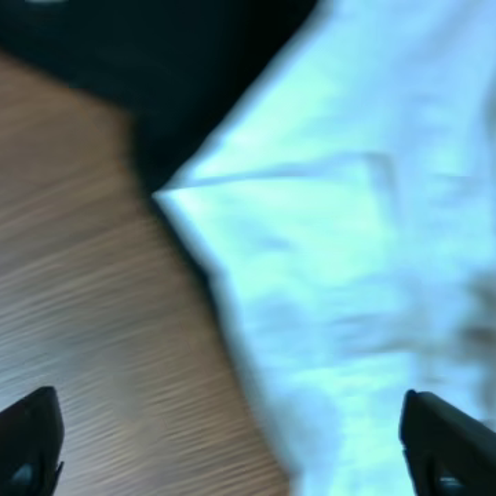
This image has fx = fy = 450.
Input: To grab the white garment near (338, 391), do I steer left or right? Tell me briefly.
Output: right
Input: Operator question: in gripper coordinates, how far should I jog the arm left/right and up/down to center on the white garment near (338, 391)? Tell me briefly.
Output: Shift 35 millimetres right and 44 millimetres down.
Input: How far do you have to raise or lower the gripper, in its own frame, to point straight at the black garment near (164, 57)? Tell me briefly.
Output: 66 millimetres up relative to the gripper axis.
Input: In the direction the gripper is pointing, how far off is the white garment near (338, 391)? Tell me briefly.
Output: It's 54 millimetres.
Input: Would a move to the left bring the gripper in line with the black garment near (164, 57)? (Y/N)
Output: Y.
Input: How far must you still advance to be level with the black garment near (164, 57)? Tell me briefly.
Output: Something like 123 millimetres.
